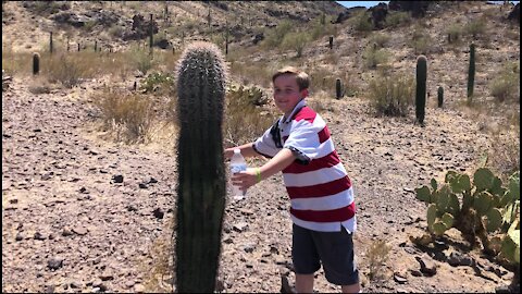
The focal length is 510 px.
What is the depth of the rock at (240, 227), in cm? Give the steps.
Edges: (232, 229), (247, 223)
Physical size ≈ 14.6 cm
Size in the image = √((247 - 232)² + (229 - 223)²) = 16 px
Depth = focal length × physical size / size in the image = 510 × 14.6 / 16 = 465.4 cm
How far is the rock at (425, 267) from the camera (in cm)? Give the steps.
Edges: (414, 256), (435, 274)
Physical size ≈ 21.9 cm
Size in the image = √((435 - 414)² + (274 - 256)²) = 28 px
Depth = focal length × physical size / size in the image = 510 × 21.9 / 28 = 398.9 cm
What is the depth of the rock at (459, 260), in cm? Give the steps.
Edges: (447, 261), (473, 261)
Physical size ≈ 22.9 cm
Size in the image = 473 - 447 = 26 px
Depth = focal length × physical size / size in the image = 510 × 22.9 / 26 = 449.2 cm
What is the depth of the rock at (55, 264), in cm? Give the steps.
Edges: (47, 263), (62, 263)
Physical size ≈ 11.5 cm
Size in the image = 62 - 47 = 15 px
Depth = focal length × physical size / size in the image = 510 × 11.5 / 15 = 391.0 cm
